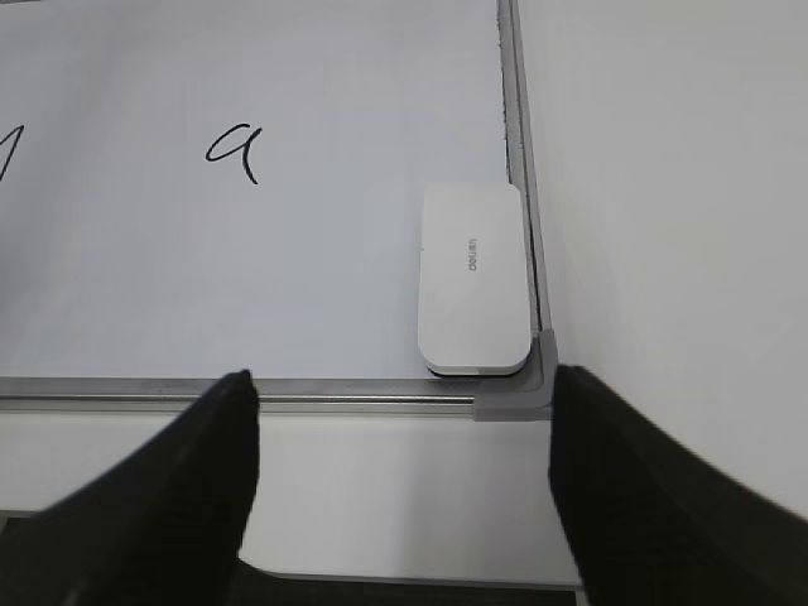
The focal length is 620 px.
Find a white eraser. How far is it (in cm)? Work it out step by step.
Location: (475, 291)
Edge pixels: (421, 279), (527, 279)
Size in the image = 527 − 421 = 106 px
Actual size ≈ 5.9 cm
Depth = focal length × actual size / size in the image = 620 × 5.9 / 106 = 34.5 cm
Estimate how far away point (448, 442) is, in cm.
33.1
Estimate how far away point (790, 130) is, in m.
0.431
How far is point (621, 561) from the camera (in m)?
0.086
